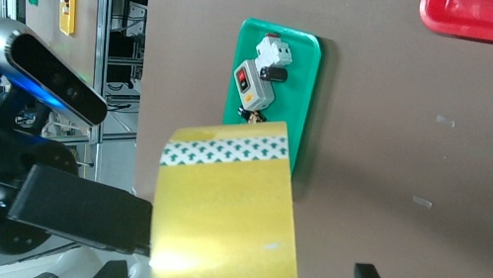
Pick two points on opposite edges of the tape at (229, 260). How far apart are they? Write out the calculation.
Actual size ~ 4.3 cm
Edges: (150, 253), (294, 244)
Apparent size = sqrt((294 - 150)**2 + (253 - 244)**2) = 144 px
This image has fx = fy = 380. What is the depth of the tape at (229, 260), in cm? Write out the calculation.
Depth = focal length * actual size / apparent size = 380 * 4.3 / 144 = 11.3 cm
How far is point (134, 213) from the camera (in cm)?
18.2
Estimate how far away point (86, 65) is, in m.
2.071
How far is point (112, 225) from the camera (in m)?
0.175
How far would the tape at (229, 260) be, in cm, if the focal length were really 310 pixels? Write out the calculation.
Depth = focal length * actual size / apparent size = 310 * 4.3 / 144 = 9.3 cm
